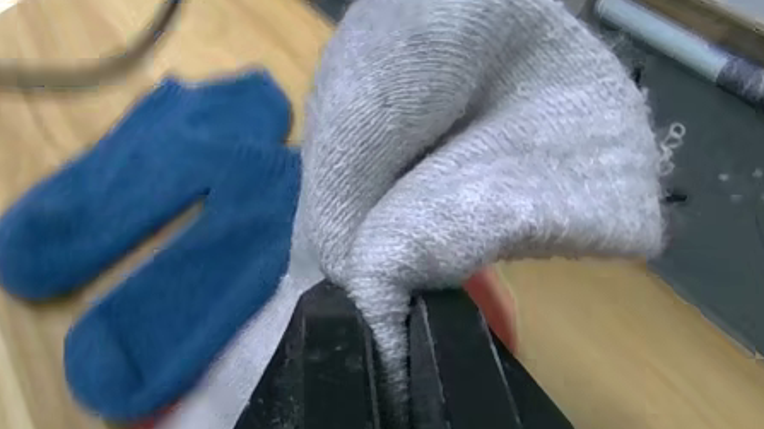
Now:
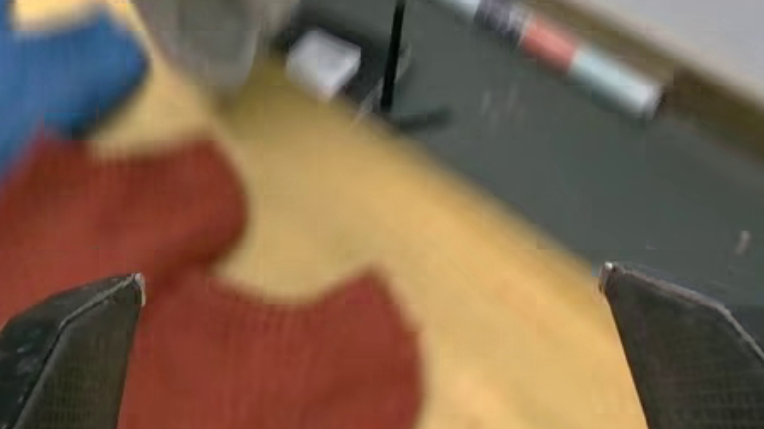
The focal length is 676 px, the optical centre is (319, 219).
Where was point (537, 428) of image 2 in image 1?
out of view
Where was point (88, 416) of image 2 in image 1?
on the gripper
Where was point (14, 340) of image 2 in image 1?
on the gripper
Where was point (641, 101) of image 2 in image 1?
out of view
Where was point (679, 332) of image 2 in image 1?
on the gripper
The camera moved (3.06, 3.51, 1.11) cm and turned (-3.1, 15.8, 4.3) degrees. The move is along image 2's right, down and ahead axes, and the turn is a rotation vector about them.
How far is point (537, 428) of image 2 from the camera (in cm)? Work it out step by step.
Same point in image 1: out of view, so can't triangulate
Depth ~ 22.3 cm
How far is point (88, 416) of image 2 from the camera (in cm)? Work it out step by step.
Same point in image 1: it moves with the camera, so can't triangulate
Depth ~ 8.1 cm
